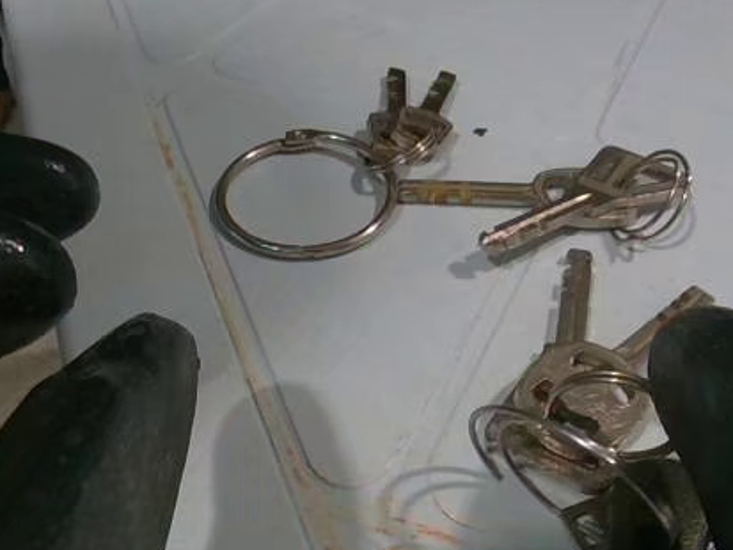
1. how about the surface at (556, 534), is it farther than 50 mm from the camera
yep
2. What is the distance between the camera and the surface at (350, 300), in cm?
The camera is 14.4 cm from the surface at (350, 300).
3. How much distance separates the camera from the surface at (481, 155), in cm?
The depth is 17.6 cm.
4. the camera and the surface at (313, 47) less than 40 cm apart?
yep
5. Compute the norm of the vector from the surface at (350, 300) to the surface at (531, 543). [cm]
Around 5.8 cm, point to point.
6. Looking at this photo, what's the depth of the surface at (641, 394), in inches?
About 4.9 in from the camera.
